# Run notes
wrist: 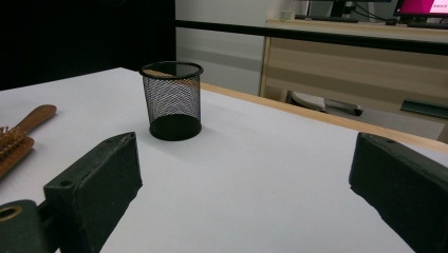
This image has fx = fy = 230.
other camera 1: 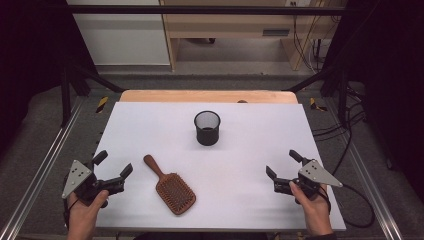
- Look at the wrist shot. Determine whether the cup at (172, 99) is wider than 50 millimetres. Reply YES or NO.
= YES
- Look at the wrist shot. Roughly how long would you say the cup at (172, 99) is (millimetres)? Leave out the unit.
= 125
